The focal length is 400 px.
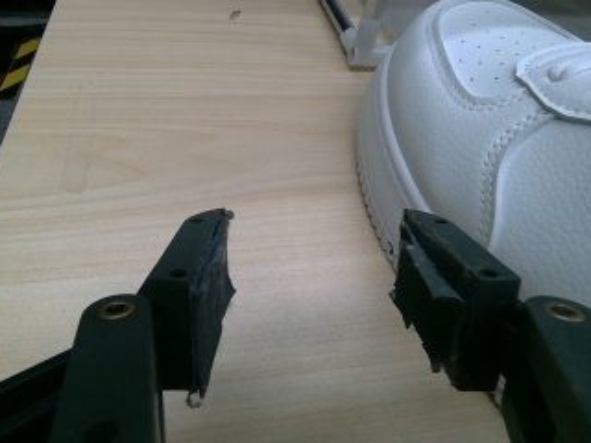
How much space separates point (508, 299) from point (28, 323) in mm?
130

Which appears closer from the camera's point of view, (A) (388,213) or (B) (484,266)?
(B) (484,266)

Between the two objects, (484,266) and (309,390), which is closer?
(484,266)

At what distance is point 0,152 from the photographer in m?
0.161

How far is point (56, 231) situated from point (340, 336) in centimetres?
10.7

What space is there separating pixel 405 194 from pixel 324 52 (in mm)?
142

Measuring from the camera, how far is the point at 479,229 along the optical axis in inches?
4.62

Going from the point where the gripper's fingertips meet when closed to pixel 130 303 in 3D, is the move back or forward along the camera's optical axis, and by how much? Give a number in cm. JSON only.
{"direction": "back", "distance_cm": 4.6}

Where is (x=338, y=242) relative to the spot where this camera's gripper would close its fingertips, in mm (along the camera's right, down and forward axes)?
(11, 1, 42)

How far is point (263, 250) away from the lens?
0.148m

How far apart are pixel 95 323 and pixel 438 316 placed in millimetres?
60

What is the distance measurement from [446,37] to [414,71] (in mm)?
18

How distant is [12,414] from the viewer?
0.059 meters

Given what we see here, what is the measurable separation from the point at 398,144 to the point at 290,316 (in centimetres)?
7.3

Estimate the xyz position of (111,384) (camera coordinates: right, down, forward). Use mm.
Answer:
(-24, 22, 52)

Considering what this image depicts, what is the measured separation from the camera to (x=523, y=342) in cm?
6.6

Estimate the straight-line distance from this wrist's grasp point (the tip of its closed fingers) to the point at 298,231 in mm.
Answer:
42

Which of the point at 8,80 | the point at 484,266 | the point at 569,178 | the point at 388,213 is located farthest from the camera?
the point at 8,80

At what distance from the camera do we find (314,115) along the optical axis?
0.670 feet

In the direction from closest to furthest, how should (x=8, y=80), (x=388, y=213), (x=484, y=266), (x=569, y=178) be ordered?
(x=484, y=266) → (x=569, y=178) → (x=388, y=213) → (x=8, y=80)

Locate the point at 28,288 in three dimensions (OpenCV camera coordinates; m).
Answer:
(-0.087, 0.022, 0.126)

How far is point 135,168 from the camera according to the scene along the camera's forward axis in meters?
0.165

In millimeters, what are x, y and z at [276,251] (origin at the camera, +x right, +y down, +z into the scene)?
(-7, 11, 149)

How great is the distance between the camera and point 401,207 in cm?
14.5

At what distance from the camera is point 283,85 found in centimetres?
21.7

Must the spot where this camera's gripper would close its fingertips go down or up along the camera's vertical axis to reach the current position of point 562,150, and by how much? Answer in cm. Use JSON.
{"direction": "up", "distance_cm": 2.6}

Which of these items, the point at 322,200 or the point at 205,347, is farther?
the point at 322,200
